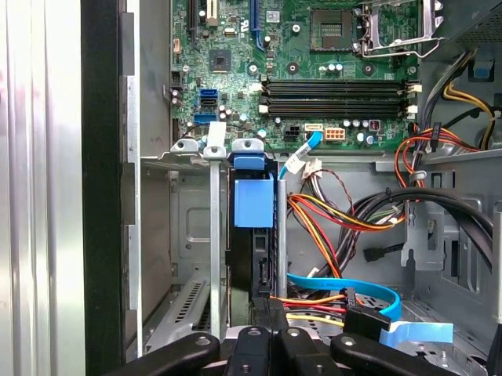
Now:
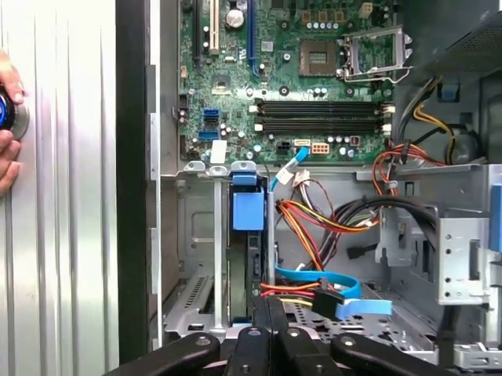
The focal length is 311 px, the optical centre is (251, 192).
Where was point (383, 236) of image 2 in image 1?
[410, 235]
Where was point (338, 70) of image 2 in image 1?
[355, 44]
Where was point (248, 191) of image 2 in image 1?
[253, 178]
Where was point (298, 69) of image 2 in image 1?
[309, 43]
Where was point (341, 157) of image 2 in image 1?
[359, 144]
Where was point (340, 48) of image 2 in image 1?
[358, 19]
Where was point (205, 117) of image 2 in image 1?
[201, 97]
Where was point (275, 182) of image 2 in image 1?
[284, 171]
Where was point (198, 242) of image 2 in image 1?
[193, 242]
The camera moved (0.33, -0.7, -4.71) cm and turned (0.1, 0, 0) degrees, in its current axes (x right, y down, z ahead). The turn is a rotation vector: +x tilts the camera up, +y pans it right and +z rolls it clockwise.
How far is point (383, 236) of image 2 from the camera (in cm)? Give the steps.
Same point in image 1: (410, 235)
Lens distortion: small
With the camera's turn undone = (410, 235) rotated by (-0.1, 0, 0) degrees = (410, 236)
Disparity in x = 410 − 383 = 27 px
Pixels from centre = 410 − 251 = 159 px
Depth = (focal length × move right − pixels from centre × move ahead) ÷ disparity = (311 × 0.33 − 159 × (-4.71)) ÷ 27 = (102.63 − (-748.89)) ÷ 27 = 851.52 ÷ 27 = 31.5 cm
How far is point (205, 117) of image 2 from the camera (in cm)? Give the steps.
Same point in image 1: (201, 97)
Lens distortion: small
With the camera's turn undone = (201, 97) rotated by (-0.1, 0, 0) degrees = (201, 98)
Disparity in y = 98 − 117 = -19 px
Pixels from centre = 98 − 192 = -94 px
Depth = (focal length × move down − pixels from centre × move ahead) ÷ disparity = (311 × (-0.7) − (-94) × (-4.71)) ÷ (-19) = (-217.7 − 442.74) ÷ (-19) = -660.44 ÷ (-19) = 34.8 cm
